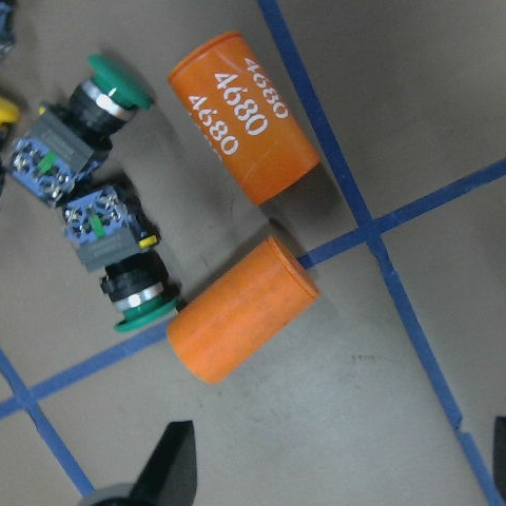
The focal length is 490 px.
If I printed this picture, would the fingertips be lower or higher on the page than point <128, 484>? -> higher
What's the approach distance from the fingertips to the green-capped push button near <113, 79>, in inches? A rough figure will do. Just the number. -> 4
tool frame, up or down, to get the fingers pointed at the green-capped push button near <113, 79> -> up
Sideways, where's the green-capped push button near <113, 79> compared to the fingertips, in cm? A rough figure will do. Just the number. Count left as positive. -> 11
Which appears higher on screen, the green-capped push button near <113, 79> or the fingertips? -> the green-capped push button near <113, 79>
